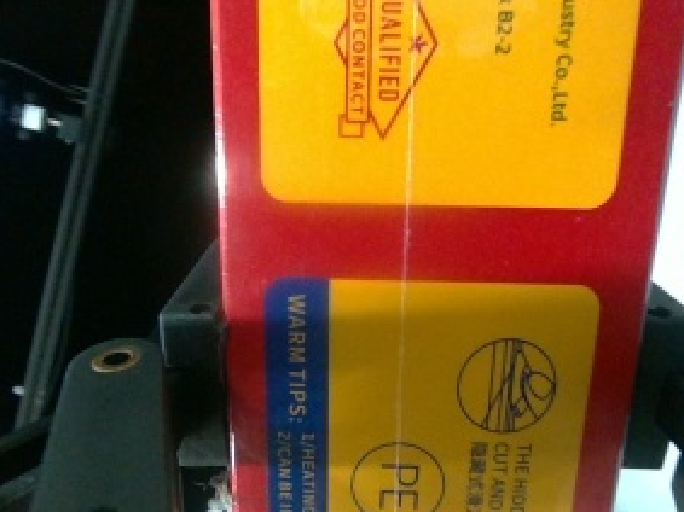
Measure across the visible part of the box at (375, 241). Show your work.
Actual span ≈ 5.6 cm
Opposite edges: (223, 241), (653, 241)
Apparent span = 653 − 223 = 430 px
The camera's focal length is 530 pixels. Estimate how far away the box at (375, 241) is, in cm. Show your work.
Depth = focal length × actual span / apparent span = 530 × 5.6 / 430 = 6.9 cm
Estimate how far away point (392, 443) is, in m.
0.076
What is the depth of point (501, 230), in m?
0.068
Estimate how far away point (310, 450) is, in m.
0.077
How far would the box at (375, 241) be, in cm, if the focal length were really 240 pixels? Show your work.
Depth = focal length × actual span / apparent span = 240 × 5.6 / 430 = 3.1 cm
